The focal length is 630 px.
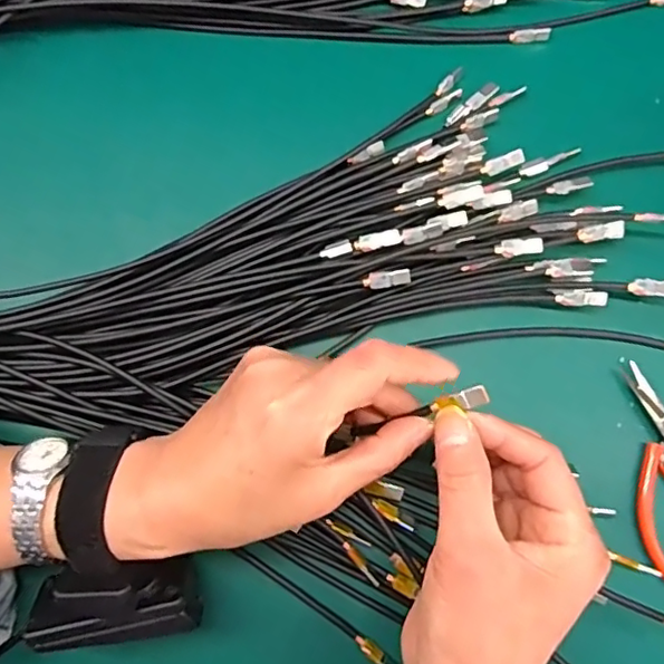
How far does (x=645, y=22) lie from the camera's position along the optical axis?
1.233 feet

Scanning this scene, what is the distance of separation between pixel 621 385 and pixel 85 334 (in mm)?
278

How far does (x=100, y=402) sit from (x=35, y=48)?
0.222 meters

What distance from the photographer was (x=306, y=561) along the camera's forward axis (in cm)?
31.9

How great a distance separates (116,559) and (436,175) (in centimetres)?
24.4

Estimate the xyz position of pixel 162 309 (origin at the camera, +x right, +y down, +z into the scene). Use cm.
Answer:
(-8.8, -1.2, 32.1)

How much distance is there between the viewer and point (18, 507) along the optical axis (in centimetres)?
25.7

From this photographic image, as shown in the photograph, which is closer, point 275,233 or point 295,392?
point 295,392

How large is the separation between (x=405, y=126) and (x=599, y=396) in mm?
182

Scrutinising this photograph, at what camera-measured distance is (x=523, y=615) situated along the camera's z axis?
9.31 inches

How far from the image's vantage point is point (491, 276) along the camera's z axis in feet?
1.112

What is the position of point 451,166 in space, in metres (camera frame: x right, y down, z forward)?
(0.065, -0.091, 0.343)

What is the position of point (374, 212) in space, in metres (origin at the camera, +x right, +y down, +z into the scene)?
(0.022, -0.065, 0.336)

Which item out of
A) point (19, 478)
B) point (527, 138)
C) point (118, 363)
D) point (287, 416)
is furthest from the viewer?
point (527, 138)

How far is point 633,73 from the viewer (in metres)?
0.372

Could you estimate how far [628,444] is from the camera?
33.3 cm

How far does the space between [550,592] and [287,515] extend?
0.327 feet

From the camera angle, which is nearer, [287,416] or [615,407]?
[287,416]

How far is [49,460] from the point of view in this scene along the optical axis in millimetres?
269

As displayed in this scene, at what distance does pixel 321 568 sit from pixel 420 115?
0.251m

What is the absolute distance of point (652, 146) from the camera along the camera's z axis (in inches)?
14.15

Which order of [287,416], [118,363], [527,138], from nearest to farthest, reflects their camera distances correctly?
[287,416] < [118,363] < [527,138]
